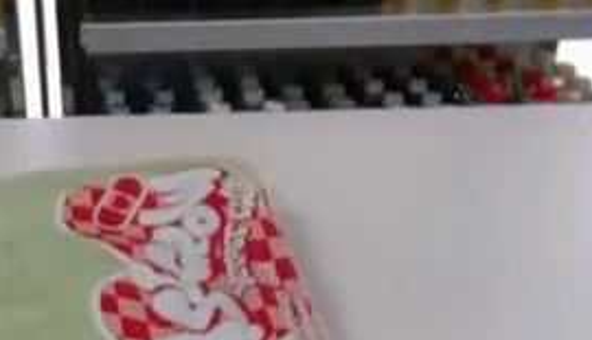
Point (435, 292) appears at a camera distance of 35.5 cm.
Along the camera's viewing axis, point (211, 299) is 29.5 cm out.
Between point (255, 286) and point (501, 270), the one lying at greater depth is point (501, 270).
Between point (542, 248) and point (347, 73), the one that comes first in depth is point (542, 248).
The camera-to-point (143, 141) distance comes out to 47.4 cm.
